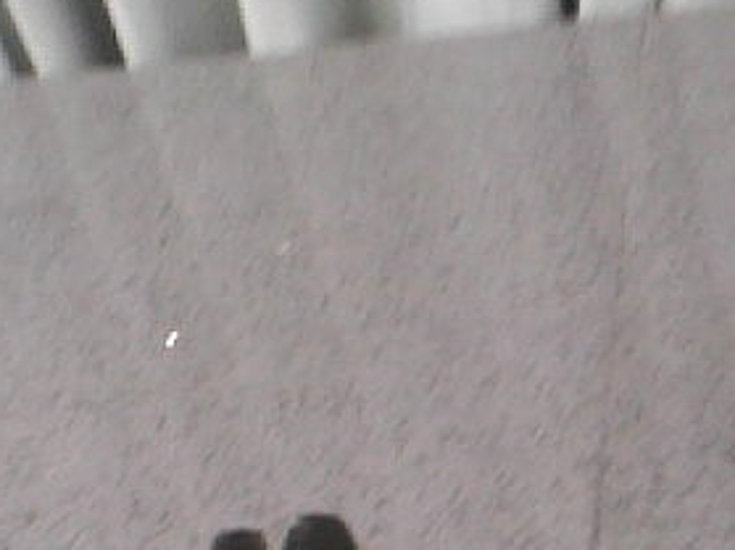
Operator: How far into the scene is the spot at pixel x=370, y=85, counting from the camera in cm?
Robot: roughly 71.3 centimetres
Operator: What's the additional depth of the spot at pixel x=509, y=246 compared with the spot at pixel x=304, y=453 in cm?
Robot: roughly 7.8 centimetres
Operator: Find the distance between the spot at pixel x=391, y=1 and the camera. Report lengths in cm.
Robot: roughly 75.9 centimetres
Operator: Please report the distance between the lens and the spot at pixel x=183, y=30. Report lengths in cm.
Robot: roughly 80.6 centimetres
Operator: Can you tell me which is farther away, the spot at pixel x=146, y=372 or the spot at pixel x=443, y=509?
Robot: the spot at pixel x=146, y=372
